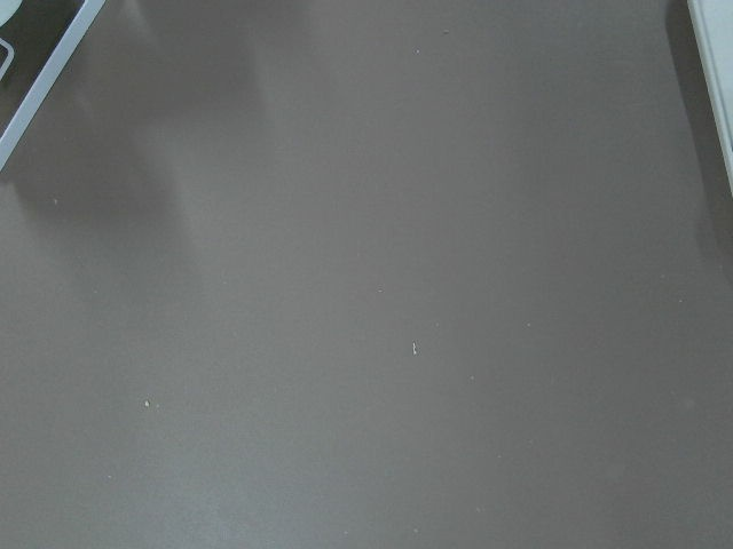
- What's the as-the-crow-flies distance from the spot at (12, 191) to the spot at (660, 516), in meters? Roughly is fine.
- 0.49 m
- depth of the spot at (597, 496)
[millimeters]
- 351 mm
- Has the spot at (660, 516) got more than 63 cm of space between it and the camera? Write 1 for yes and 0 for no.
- 0
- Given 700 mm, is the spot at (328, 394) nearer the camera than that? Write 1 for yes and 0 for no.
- 1
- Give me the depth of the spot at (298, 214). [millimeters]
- 356 mm
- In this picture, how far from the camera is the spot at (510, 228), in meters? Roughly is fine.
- 0.35 m
